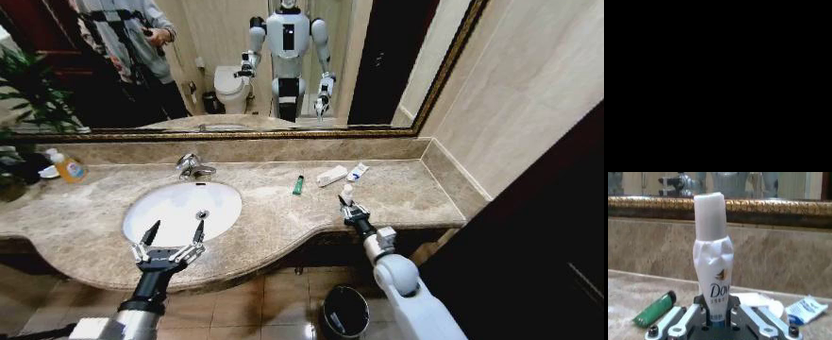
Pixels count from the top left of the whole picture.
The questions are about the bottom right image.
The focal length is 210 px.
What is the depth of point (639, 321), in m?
0.414
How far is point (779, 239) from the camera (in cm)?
51.6
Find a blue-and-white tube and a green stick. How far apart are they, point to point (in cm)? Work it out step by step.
Blue-and-white tube: at (805, 310), depth ~ 44.2 cm
Green stick: at (655, 310), depth ~ 43.3 cm
Offset across the image ~ 31.8 cm
Depth offset = 44.2 - 43.3 = 0.9 cm
Straight-line distance = sqrt(offset across the image**2 + depth offset**2) = sqrt(31.8**2 + 0.9**2) = 31.8 cm
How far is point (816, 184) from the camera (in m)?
1.564
